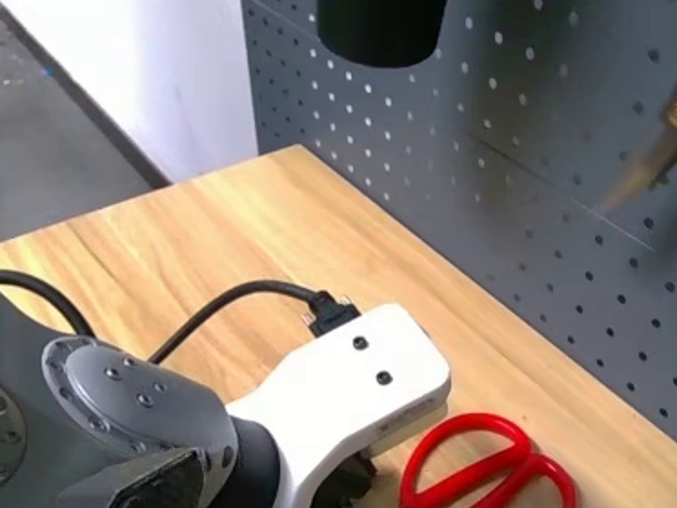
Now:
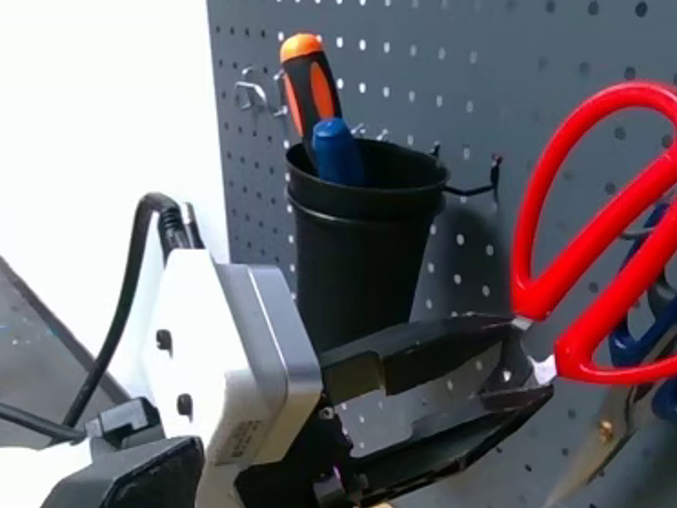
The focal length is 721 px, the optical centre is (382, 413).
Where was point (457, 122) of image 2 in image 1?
out of view
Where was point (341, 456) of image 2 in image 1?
moved
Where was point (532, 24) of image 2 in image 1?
out of view
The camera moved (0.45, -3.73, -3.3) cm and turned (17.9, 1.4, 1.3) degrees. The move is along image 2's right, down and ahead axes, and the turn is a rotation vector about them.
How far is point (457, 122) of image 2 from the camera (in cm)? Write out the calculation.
Match in image 1: out of view, so can't triangulate
Depth: about 39.3 cm
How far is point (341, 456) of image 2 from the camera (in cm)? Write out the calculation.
Match in image 1: it moved, so can't triangulate
Depth: about 24.1 cm
